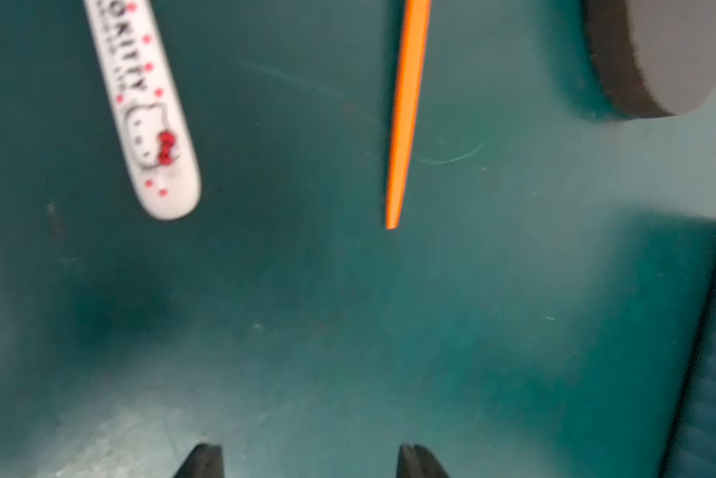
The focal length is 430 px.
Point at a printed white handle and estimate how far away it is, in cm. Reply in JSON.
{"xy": [143, 101], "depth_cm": 9.9}
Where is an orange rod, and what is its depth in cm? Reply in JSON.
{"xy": [413, 40], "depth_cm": 14.5}
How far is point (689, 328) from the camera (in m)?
0.286
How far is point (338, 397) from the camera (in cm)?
14.8
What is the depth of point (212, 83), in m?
0.118
